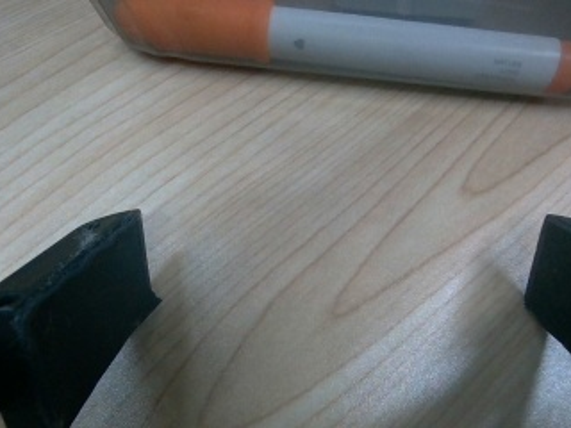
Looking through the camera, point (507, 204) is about 11 cm away.
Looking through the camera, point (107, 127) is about 12 cm away.
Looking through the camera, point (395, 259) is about 10 cm away.
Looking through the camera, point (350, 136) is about 12 cm away.
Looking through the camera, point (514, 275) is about 10 cm away.
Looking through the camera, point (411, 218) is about 11 cm away.
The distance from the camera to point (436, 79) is 12 cm.
